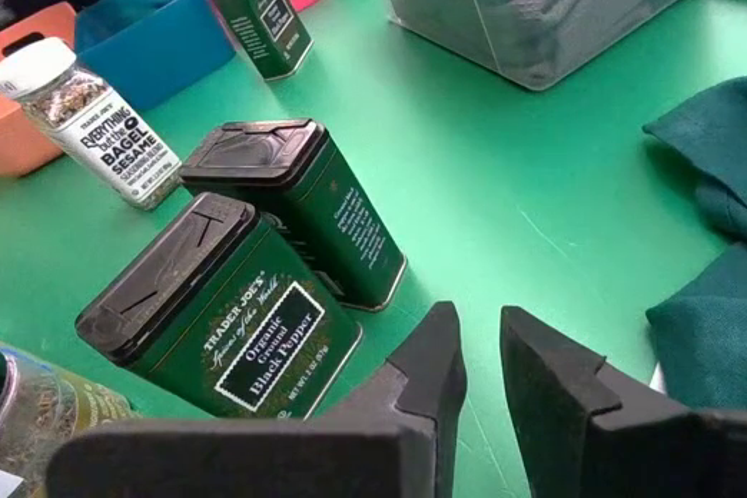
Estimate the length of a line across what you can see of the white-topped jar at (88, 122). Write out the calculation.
Real size ~ 4.6 cm
Opposite edges: (65, 149), (115, 92)
Size in pixels = sqrt((115 - 65)**2 + (149 - 92)**2) = 76 px
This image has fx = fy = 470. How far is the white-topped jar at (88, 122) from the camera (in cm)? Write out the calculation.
Depth = focal length * real size / size in pixels = 470 * 4.6 / 76 = 28.4 cm
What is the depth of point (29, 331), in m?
0.283
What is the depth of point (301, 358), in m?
0.172
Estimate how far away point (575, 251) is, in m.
0.201
